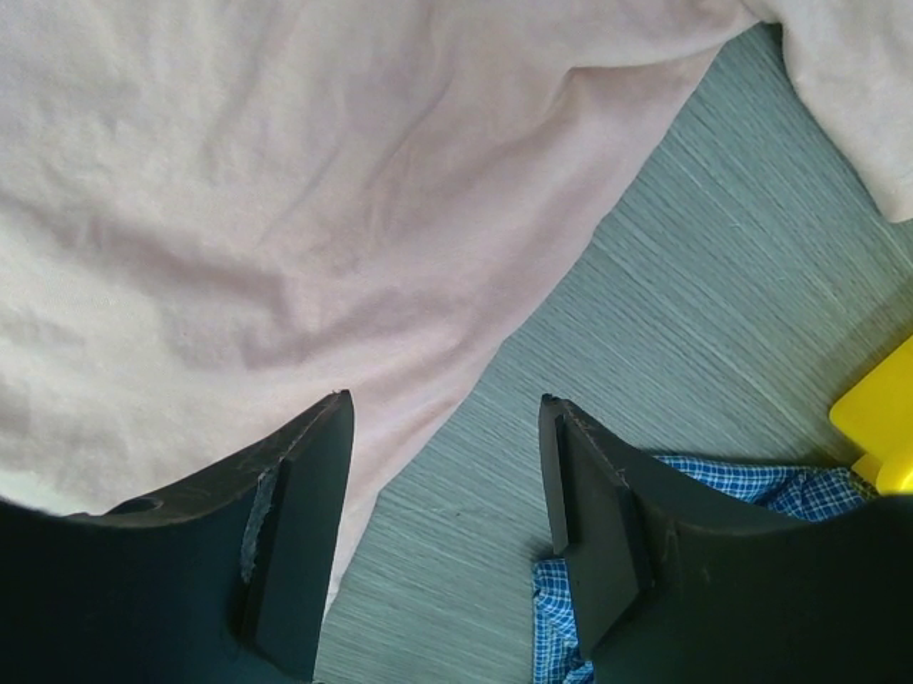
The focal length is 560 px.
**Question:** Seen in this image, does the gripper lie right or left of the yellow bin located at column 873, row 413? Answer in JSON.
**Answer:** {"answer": "left"}

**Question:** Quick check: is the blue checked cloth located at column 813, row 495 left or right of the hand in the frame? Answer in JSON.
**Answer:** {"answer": "right"}

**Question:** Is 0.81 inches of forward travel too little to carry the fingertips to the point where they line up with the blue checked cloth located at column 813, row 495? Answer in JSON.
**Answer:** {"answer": true}

